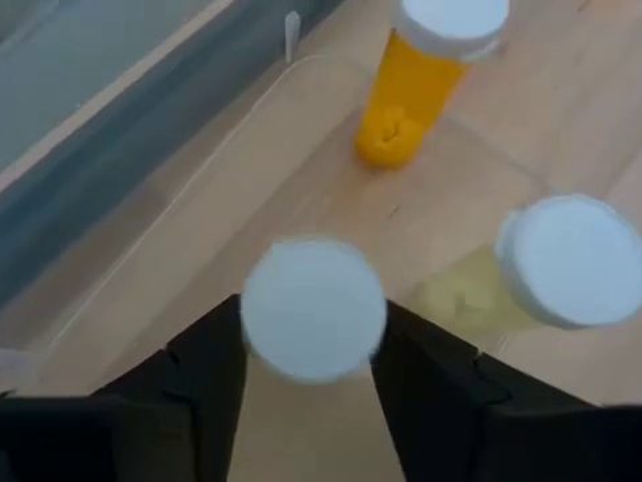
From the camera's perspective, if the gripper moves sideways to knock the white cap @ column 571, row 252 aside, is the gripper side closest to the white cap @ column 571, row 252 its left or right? Right
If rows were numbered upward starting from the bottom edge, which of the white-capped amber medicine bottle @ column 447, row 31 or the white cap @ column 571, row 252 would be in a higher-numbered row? The white-capped amber medicine bottle
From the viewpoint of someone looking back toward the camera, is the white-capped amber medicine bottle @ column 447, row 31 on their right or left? Left
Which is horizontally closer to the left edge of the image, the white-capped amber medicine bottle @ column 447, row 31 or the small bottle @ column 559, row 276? The white-capped amber medicine bottle
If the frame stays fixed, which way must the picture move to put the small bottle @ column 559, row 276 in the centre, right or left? Left
